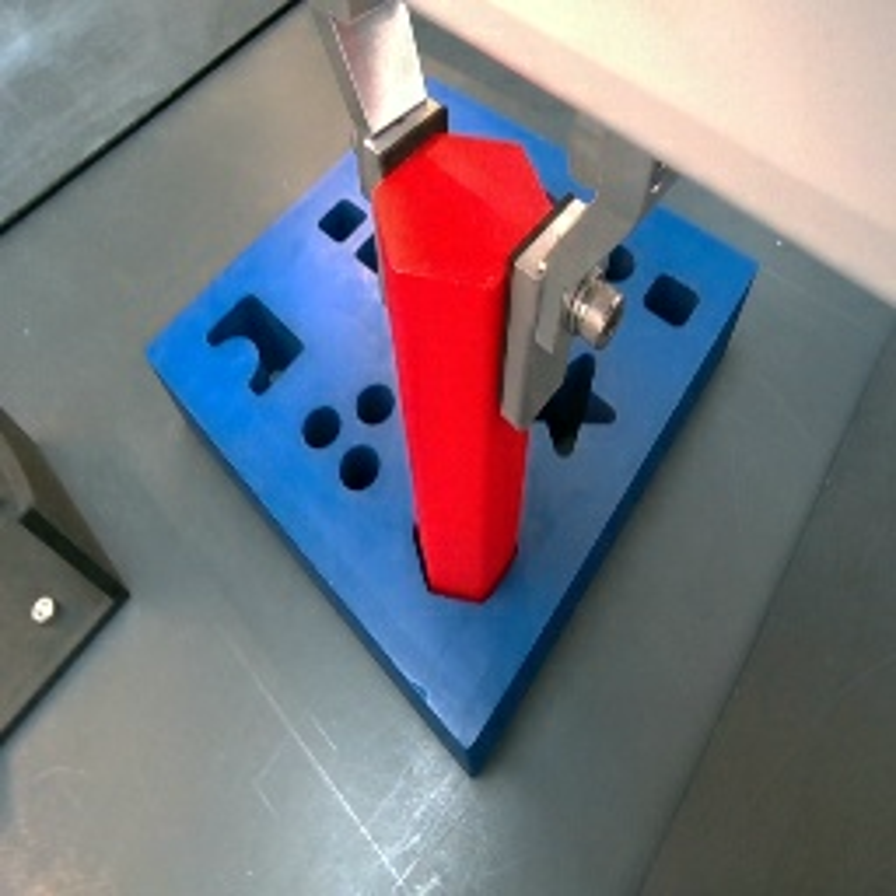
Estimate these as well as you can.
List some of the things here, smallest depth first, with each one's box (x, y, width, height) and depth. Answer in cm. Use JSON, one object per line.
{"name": "black metal block", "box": [0, 410, 126, 332], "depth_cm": 28.3}
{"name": "blue shape sorter board", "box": [147, 84, 609, 690], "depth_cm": 32.2}

